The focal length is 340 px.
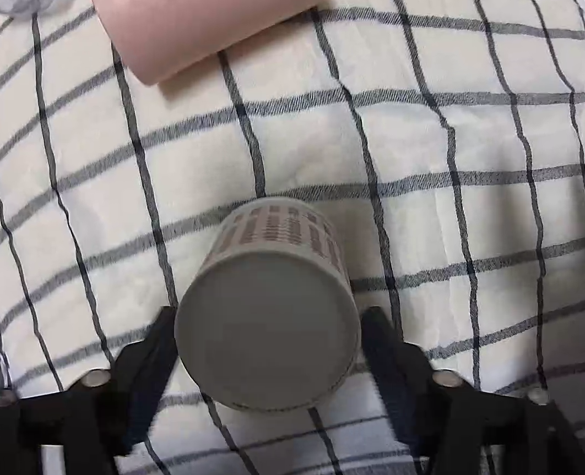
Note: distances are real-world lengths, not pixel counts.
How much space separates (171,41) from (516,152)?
0.650 feet

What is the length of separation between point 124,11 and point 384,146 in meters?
0.14

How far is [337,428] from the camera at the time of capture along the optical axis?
20.3cm

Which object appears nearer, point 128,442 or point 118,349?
point 128,442

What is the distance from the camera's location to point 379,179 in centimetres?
17.3

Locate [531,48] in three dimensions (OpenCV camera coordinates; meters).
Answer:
(0.164, -0.124, 0.159)

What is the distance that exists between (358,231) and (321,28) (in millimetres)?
114

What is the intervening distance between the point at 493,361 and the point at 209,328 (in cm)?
20.1

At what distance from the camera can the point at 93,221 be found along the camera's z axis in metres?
0.17

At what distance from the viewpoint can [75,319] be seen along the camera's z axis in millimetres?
184

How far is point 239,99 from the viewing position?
16.6cm

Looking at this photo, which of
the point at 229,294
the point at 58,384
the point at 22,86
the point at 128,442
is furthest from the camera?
the point at 58,384

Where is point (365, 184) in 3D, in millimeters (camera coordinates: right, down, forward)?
(38, -27, 173)

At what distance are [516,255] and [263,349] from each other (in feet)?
0.58

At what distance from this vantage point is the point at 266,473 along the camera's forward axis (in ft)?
0.68

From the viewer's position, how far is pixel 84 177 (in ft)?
0.56

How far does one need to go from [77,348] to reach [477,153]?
28.1cm

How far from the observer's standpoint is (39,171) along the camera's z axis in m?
0.17

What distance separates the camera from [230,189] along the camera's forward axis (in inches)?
6.81

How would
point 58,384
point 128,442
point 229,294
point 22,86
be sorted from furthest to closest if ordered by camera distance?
point 58,384
point 22,86
point 229,294
point 128,442

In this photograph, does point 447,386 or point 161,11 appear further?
point 161,11

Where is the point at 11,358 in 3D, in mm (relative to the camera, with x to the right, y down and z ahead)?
(-220, 99, 187)
